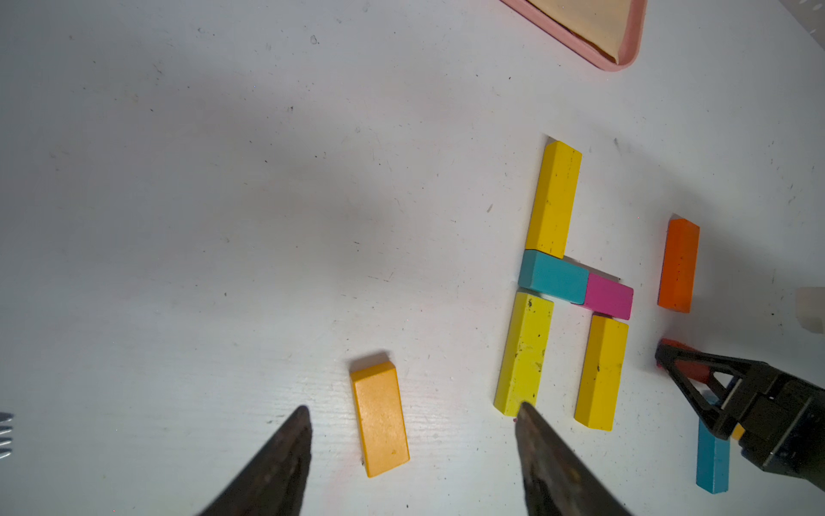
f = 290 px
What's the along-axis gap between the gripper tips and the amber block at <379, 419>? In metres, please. approx. 0.057 metres
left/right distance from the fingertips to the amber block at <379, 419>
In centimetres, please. left: 2.0 centimetres
